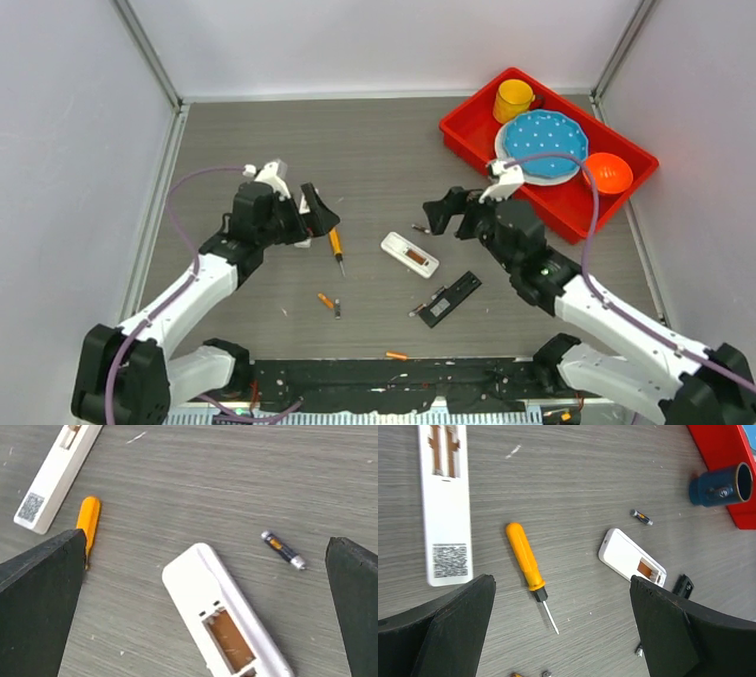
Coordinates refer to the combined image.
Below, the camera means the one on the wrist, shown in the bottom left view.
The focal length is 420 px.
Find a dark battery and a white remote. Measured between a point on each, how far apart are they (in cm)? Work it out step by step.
Dark battery: at (282, 550), depth ≈ 32.4 cm
White remote: at (228, 644), depth ≈ 30.7 cm
Gap in the image plane ≈ 7.9 cm
Depth gap = 32.4 - 30.7 = 1.7 cm
Straight-line distance = sqrt(gap in the image plane^2 + depth gap^2) = sqrt(7.9^2 + 1.7^2) = 8.1 cm
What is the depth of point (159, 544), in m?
0.381
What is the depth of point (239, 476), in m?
0.376
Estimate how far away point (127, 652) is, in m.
0.351
